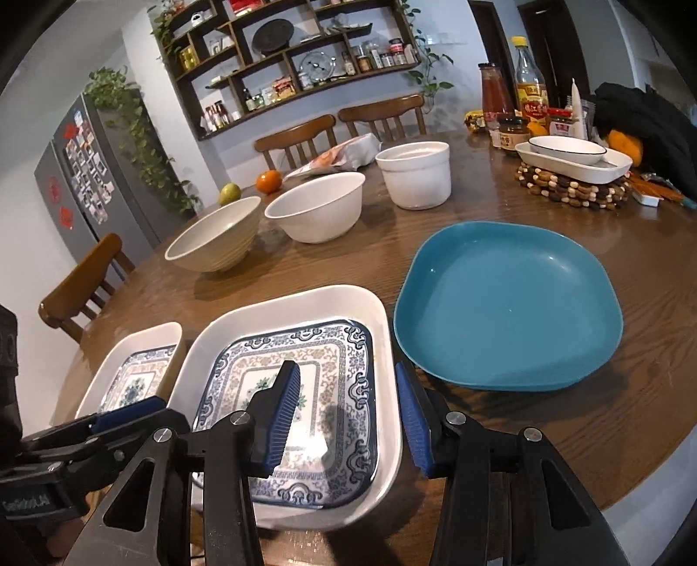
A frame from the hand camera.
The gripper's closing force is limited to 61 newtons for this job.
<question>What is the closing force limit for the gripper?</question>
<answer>61 newtons</answer>
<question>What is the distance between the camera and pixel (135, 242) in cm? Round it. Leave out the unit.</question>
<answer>109</answer>
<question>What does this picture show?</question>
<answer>A gripper reaches over a wooden dining table set with trays, bowls, fruit and condiments, with chairs, a wall shelf and a fridge in the background.</answer>
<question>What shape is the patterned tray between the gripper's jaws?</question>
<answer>It is a square with rounded corners.</answer>
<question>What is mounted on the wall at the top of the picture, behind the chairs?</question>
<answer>It is a wooden shelf unit holding jars and other small items.</answer>
